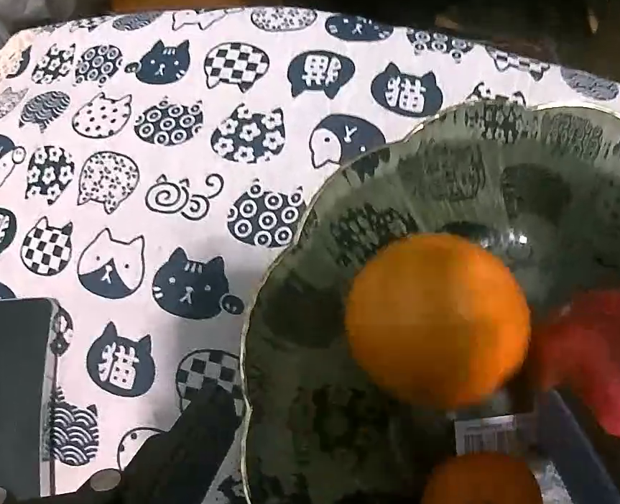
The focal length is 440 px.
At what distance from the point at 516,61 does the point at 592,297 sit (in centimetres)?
16.3

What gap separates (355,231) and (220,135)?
94 mm

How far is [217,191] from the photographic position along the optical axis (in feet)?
0.739

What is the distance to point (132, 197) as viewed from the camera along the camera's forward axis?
0.228 metres

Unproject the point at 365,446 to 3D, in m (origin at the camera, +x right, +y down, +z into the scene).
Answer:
(0.021, 0.081, 0.172)

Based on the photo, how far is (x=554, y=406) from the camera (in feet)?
0.306

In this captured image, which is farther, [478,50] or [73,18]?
[73,18]

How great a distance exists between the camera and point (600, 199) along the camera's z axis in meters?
0.193

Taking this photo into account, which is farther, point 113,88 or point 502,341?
point 113,88

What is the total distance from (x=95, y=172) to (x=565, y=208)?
0.859 ft

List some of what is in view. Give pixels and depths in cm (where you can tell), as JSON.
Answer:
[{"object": "glass plate", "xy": [316, 244]}, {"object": "worktop", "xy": [116, 185], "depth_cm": 23.1}]

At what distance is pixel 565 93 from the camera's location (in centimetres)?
21.5

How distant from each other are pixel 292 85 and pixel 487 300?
0.170 meters

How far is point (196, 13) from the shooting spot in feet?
0.863

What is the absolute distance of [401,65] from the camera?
232mm

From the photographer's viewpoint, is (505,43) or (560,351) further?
(505,43)

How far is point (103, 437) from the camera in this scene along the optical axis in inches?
7.06

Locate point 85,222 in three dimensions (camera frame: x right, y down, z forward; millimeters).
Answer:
(-128, -17, 226)
